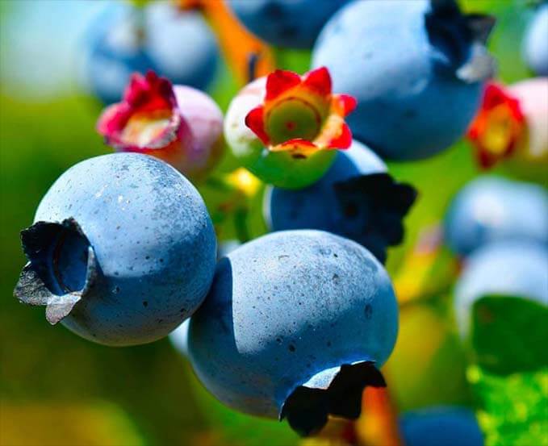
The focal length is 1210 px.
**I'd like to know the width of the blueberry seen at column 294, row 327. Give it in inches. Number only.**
0.6

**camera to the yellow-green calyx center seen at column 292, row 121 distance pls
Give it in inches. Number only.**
3.6

